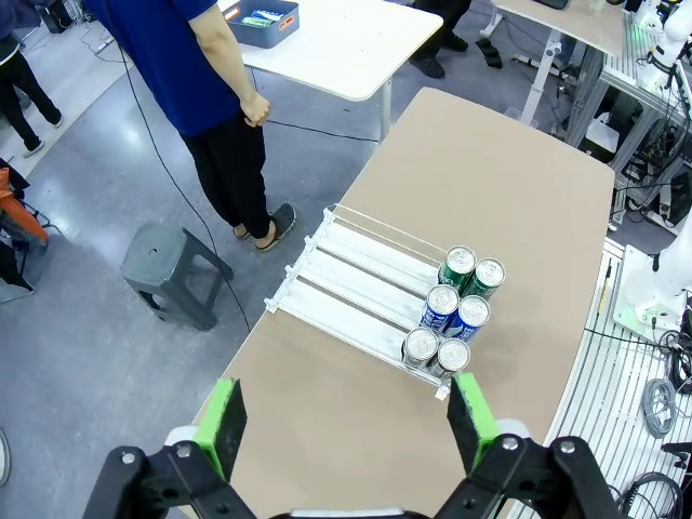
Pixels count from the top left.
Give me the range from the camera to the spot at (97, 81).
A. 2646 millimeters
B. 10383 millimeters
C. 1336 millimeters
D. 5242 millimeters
A. 2646 millimeters
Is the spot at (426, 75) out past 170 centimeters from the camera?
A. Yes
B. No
A. Yes
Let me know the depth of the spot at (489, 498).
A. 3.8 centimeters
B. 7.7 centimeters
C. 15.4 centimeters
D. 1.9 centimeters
B. 7.7 centimeters
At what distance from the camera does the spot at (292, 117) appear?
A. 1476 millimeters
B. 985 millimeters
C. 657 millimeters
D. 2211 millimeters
D. 2211 millimeters
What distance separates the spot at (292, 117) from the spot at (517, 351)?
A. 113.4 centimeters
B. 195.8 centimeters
B. 195.8 centimeters
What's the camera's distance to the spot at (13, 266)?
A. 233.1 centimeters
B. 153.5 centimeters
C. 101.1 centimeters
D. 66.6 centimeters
B. 153.5 centimeters
